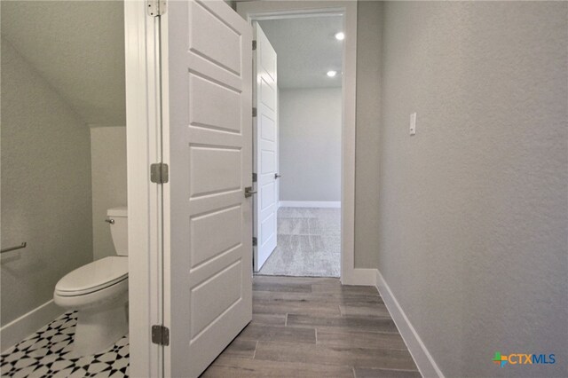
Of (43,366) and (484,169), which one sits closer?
(484,169)

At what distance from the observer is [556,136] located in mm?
696

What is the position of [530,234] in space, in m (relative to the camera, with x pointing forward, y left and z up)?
(0.78, -0.66, -0.12)

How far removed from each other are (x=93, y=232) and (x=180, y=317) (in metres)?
1.51

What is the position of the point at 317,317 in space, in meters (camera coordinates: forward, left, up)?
(2.03, -0.23, -0.90)

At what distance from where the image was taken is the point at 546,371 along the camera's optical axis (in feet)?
2.40

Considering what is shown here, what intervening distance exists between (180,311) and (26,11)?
1898 millimetres

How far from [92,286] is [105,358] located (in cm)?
44

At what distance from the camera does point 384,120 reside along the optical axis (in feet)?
7.64

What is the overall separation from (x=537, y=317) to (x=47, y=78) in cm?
274

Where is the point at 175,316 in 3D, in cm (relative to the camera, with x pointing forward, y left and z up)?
(132, 50, -58)

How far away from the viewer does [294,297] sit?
232 cm

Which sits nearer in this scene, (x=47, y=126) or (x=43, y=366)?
(x=43, y=366)

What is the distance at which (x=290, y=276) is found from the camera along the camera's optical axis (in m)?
2.76

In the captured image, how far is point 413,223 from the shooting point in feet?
5.42

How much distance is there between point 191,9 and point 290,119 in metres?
5.57

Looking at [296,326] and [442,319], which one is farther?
[296,326]

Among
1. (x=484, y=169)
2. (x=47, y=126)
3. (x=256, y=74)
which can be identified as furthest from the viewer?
(x=256, y=74)

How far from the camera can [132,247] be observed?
4.30ft

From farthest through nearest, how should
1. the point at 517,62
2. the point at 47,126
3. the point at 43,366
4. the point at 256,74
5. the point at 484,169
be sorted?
the point at 256,74 > the point at 47,126 > the point at 43,366 > the point at 484,169 > the point at 517,62

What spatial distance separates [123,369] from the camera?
61.3 inches

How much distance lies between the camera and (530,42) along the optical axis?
30.5 inches

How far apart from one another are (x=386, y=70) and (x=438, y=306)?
5.80 feet
